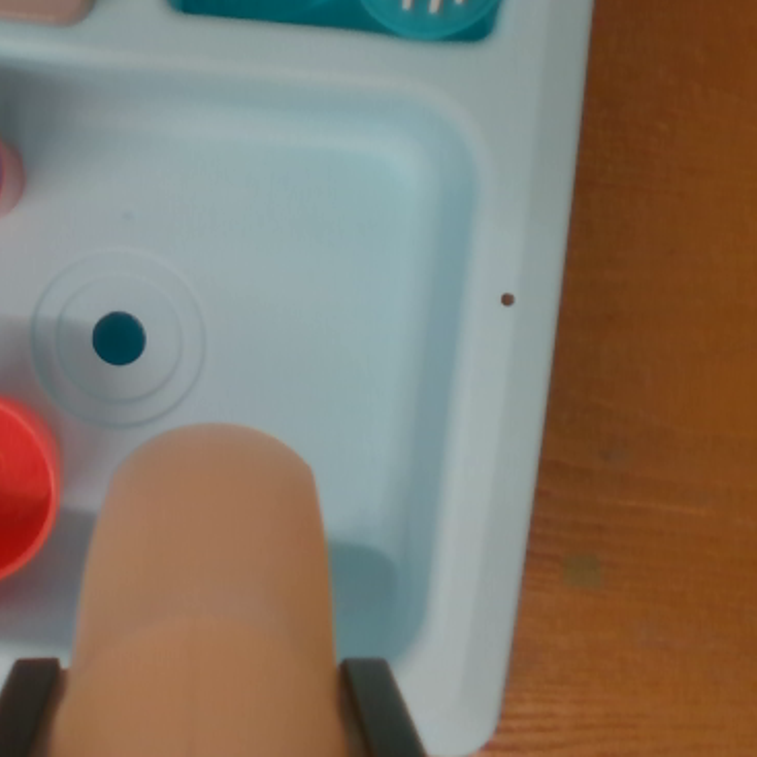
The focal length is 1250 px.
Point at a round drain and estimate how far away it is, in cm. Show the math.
Position in the image: (116, 328)
Endpoints: (118, 252), (118, 423)
Span in the image = 423 - 252 = 171 px
True span ≈ 5.7 cm
Depth = focal length × true span / span in the image = 1250 × 5.7 / 171 = 41.7 cm
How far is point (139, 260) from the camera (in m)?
0.415
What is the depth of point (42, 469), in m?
0.413
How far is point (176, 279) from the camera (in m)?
0.415
